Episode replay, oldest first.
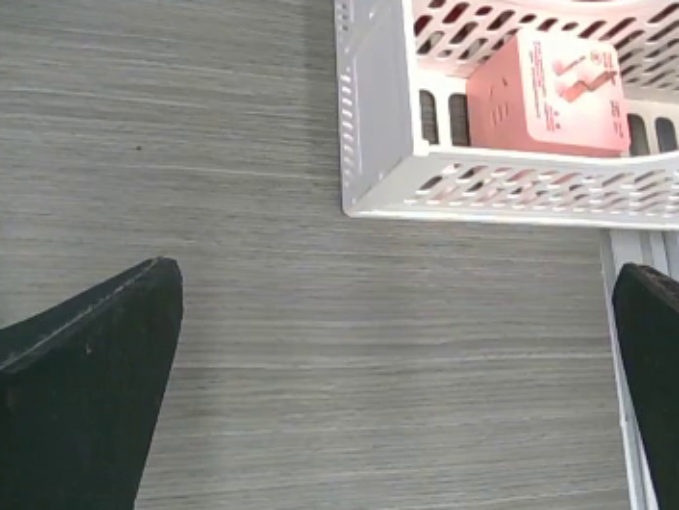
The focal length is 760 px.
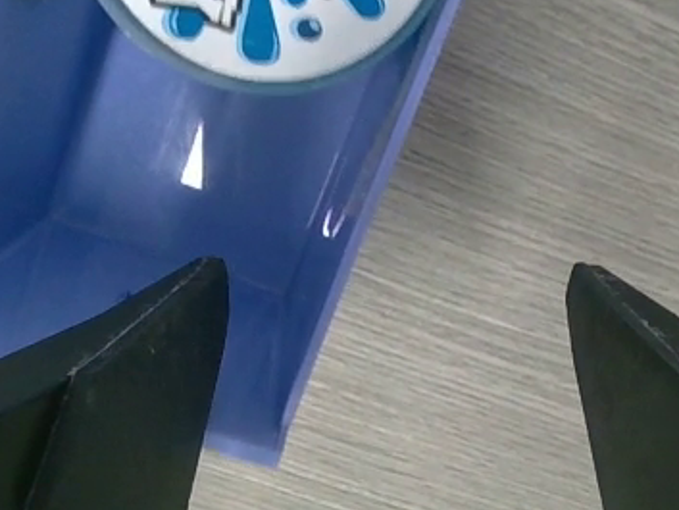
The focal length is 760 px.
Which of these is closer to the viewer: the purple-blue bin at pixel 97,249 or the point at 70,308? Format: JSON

{"value": "point at 70,308"}

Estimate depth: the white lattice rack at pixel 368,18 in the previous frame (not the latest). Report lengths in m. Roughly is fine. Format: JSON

{"value_m": 0.35}

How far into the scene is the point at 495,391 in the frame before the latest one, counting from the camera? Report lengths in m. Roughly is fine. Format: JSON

{"value_m": 0.37}

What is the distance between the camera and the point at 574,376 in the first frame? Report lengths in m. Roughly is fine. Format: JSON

{"value_m": 0.39}

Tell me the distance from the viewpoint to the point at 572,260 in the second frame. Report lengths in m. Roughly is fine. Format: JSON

{"value_m": 0.21}

